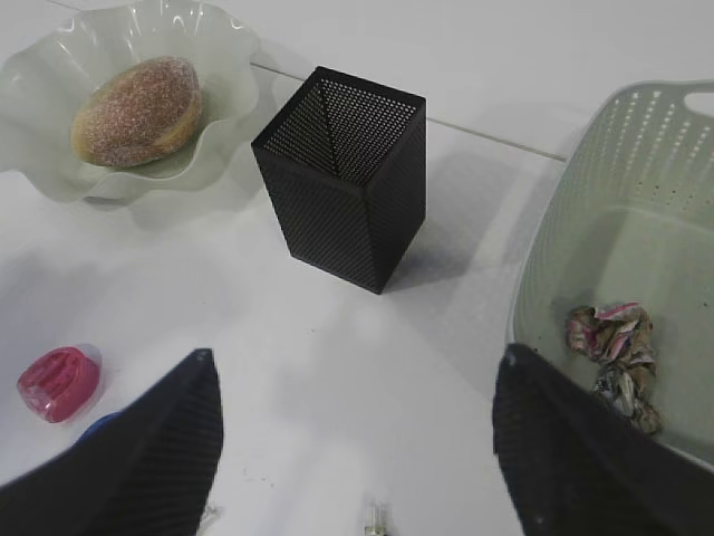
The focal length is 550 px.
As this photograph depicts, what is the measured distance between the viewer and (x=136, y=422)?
0.284 ft

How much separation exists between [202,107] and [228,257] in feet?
0.492

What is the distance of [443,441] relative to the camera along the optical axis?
30.1cm

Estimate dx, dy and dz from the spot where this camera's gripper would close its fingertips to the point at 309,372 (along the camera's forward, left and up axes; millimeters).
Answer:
(210, 29, -51)

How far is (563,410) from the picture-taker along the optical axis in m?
0.089

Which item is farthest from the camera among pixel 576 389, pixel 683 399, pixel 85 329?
pixel 85 329

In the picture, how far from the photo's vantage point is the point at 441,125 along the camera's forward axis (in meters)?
0.439

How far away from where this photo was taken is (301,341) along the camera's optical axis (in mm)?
344

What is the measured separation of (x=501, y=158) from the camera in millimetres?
414

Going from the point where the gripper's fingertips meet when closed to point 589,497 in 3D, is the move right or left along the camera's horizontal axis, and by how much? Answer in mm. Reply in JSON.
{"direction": "right", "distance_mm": 34}

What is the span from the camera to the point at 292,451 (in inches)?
12.05

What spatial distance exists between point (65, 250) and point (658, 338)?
1.317 ft

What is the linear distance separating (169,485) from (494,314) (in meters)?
0.278

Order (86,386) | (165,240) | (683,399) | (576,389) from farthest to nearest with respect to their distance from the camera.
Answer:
1. (165,240)
2. (86,386)
3. (683,399)
4. (576,389)

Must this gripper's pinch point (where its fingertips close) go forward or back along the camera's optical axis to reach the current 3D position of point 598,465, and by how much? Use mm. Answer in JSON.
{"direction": "back", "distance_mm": 46}

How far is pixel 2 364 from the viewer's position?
0.356 m

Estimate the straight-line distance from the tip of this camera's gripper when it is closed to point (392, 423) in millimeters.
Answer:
204

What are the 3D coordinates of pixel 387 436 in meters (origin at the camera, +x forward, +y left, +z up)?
(0.306, -0.016, -0.106)

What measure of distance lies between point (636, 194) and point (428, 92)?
185mm

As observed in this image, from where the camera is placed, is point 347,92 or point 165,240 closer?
point 347,92

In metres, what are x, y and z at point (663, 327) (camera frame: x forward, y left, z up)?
(0.324, -0.178, -0.048)

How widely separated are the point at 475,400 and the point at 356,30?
14.40 inches

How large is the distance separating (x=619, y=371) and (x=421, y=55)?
320mm

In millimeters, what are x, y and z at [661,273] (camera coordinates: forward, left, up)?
(343, -188, -17)

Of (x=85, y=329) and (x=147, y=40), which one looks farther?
(x=147, y=40)

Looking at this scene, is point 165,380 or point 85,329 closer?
point 165,380

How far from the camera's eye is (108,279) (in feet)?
1.265
